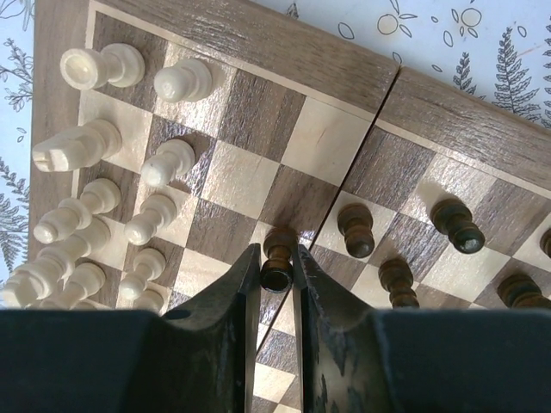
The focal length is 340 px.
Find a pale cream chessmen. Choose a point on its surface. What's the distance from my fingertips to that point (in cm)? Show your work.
Where the fingertips would meet: at (274, 254), depth: about 14.9 cm
Pale cream chessmen: at (79, 146), depth: about 12.6 cm
Forward = object depth - fingertip depth = 12.6 - 14.9 = -2.3 cm
Right of the fingertips: about -7.3 cm
Down from the fingertips: about -4.3 cm
Distance = sqrt(forward^2 + right^2 + down^2) = sqrt((-2.3)^2 + (-7.3)^2 + (-4.3)^2) = 8.8 cm
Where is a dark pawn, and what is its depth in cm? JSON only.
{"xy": [450, 215], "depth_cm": 14.0}
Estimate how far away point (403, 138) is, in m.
0.14
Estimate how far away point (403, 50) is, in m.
0.15
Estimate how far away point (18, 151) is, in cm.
18.9
